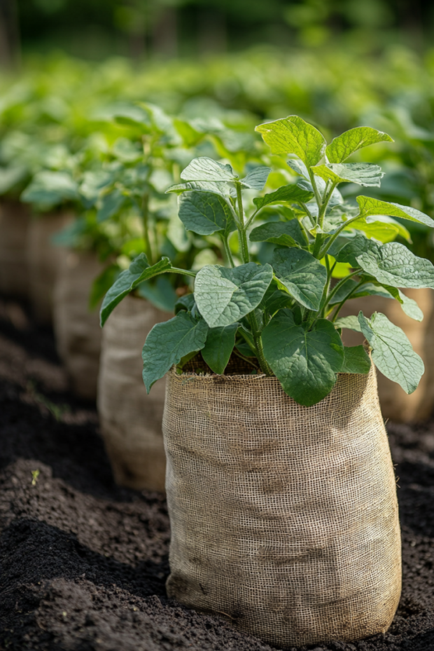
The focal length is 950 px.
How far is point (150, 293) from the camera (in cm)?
154.3
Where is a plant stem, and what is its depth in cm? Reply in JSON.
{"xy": [146, 227], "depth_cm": 159.7}
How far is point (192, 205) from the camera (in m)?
1.28
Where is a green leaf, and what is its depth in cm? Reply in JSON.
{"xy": [303, 356], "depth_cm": 118.0}
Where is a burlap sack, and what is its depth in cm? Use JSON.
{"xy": [282, 507], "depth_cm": 120.9}
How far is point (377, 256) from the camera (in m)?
1.24
